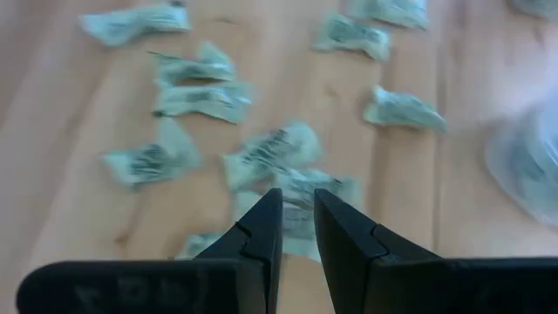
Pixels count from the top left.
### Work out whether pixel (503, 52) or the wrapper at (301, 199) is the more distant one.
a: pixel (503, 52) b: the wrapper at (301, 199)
a

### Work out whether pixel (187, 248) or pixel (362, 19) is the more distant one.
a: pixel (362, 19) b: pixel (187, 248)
a

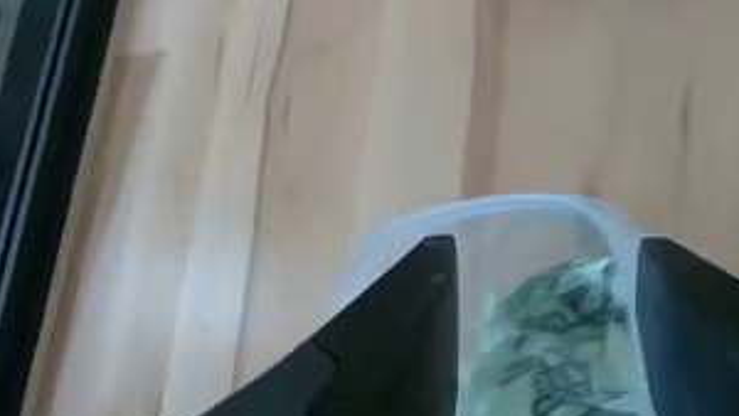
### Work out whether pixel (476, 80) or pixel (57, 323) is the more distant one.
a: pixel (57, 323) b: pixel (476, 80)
a

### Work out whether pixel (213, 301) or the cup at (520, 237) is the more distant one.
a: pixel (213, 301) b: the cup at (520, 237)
a

